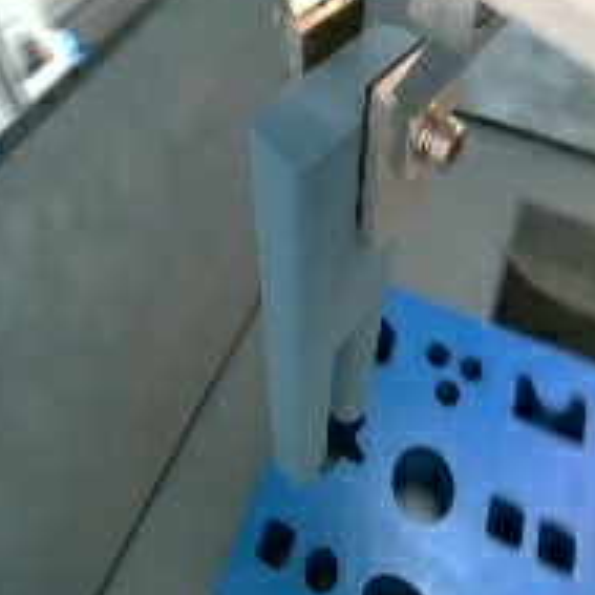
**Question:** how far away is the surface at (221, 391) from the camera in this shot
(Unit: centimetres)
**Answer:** about 45 cm

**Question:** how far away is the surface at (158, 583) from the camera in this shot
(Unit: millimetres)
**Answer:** about 373 mm

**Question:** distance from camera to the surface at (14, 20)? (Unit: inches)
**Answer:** about 20 in

